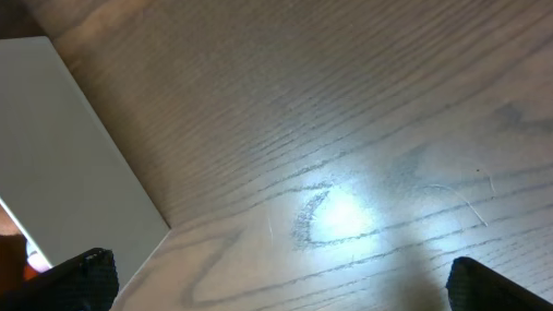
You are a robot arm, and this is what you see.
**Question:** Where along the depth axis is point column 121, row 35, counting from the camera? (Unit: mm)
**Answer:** The depth is 256 mm.

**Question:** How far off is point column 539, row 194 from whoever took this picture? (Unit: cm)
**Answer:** Estimated at 24.0 cm.

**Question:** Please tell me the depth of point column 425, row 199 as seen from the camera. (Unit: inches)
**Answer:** I'd estimate 10.1 in.

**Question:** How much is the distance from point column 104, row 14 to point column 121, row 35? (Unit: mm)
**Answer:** They're about 18 mm apart.

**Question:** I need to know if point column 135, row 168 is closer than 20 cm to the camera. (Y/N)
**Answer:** N

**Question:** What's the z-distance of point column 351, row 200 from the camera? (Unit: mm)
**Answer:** Its depth is about 269 mm.

